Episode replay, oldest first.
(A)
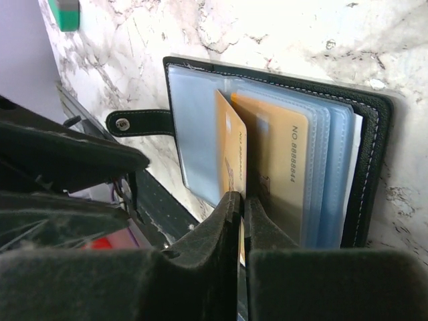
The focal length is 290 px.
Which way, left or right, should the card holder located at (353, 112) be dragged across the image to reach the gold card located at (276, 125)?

Left.

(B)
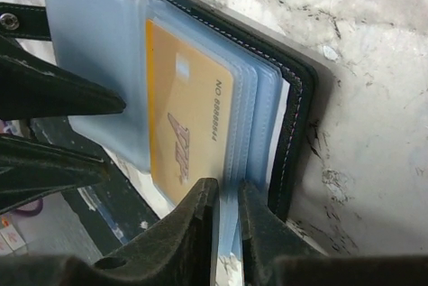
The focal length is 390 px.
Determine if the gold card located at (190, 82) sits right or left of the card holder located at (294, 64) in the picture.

Left.

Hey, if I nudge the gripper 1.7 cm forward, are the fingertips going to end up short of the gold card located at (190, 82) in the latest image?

Yep.

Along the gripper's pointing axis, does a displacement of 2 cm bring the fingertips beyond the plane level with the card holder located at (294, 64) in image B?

Yep.

